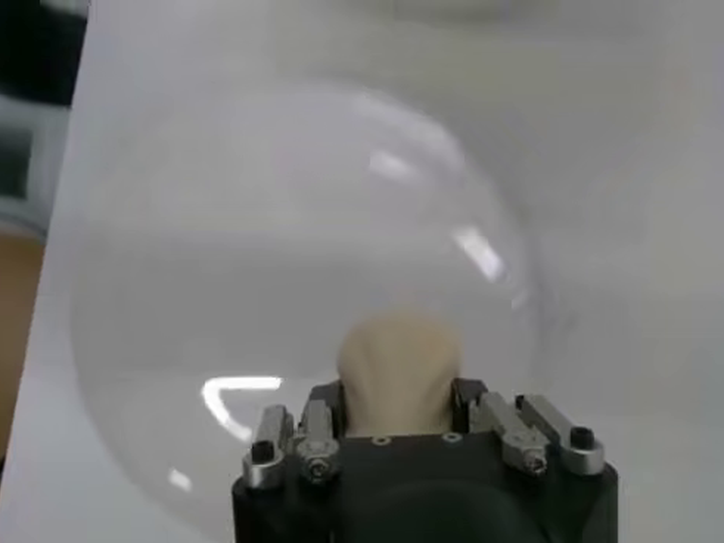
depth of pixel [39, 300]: 336 millimeters
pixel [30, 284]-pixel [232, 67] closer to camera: pixel [232, 67]
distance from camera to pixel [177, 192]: 337 millimeters
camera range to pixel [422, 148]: 353 millimeters
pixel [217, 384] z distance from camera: 341 millimeters
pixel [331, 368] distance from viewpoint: 349 millimeters
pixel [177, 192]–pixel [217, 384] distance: 135 millimeters
